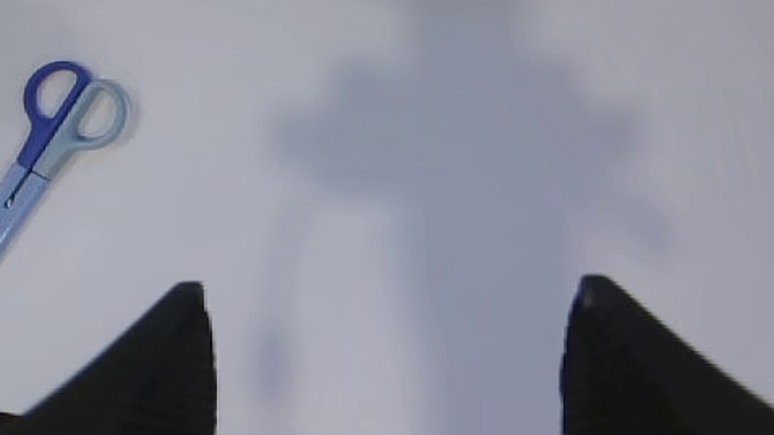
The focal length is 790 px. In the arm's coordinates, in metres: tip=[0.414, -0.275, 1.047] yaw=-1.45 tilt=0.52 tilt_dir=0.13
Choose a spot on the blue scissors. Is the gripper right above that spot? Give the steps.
Blue scissors: pixel (55, 139)
Spot straight below the gripper: (375, 236)
Gap right in the image ≈ -0.152 m
Gap up in the image ≈ 0.048 m
Image right, in the arm's axes = (cos(yaw), sin(yaw)) = (cos(-1.45), sin(-1.45)) = (0.121, -0.993)
Image up, in the arm's axes = (-sin(yaw), cos(yaw)) = (0.993, 0.121)
Move = gap right × image right + gap up × image up = -0.152 × (0.121, -0.993) + 0.048 × (0.993, 0.121) = (0.029, 0.157) m
Target = tip + move = (0.414, -0.275) + (0.029, 0.157) = (0.443, -0.118) m
Distance to move = √(0.029² + 0.157²) = 0.160 m
Lined up (within 0.02 m)? 0.160 ≥ 0.02, so no
